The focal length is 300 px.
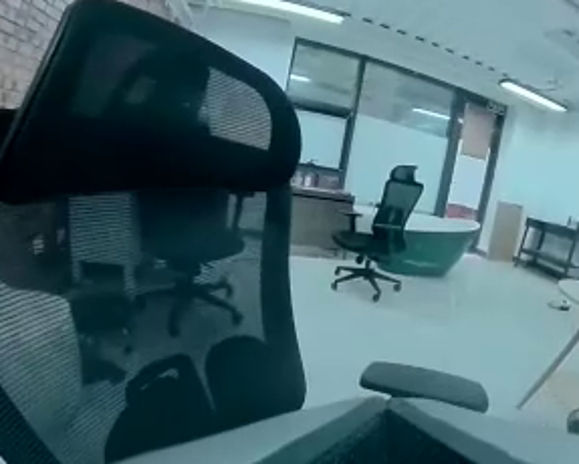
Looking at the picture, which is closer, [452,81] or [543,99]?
[543,99]

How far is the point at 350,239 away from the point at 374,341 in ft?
4.950

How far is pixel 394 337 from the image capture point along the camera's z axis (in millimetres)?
2730

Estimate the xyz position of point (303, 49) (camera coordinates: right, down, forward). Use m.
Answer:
(0.114, -3.786, 5.932)

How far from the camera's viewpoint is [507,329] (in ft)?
9.324

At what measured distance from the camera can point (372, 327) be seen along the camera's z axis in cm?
291.7

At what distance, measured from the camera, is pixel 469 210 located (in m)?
6.984

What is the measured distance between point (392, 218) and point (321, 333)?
1905 mm

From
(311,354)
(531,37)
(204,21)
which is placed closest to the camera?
(311,354)

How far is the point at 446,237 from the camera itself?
4.435 metres

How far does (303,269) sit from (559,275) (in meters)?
5.747

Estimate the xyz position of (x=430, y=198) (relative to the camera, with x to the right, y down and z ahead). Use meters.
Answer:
(3.389, -0.841, 6.853)

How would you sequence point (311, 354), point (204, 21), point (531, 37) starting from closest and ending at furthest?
point (311, 354)
point (531, 37)
point (204, 21)

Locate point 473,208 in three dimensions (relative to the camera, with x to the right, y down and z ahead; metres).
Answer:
(4.750, -0.638, 6.996)

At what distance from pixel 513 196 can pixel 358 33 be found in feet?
18.084

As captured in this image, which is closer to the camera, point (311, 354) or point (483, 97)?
point (311, 354)

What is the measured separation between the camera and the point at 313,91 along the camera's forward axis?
6133 millimetres

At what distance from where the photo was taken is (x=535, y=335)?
2655mm

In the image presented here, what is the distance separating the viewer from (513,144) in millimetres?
6252

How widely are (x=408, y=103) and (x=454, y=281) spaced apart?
4.263m

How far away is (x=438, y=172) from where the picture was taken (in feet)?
22.159

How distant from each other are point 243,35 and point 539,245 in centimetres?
818.2
